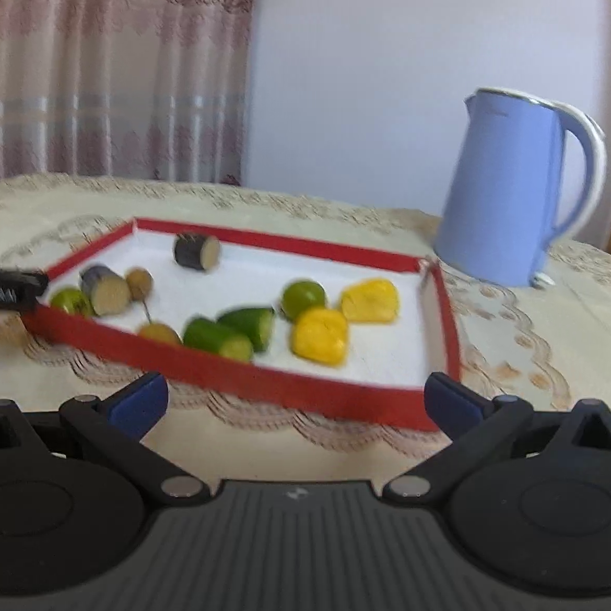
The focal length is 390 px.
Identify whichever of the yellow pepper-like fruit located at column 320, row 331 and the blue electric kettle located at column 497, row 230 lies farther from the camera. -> blue electric kettle
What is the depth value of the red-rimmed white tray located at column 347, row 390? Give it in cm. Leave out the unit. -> 20.6
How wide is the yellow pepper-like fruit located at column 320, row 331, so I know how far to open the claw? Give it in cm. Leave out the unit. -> 3.9
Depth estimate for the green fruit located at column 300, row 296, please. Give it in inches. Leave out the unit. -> 11.4
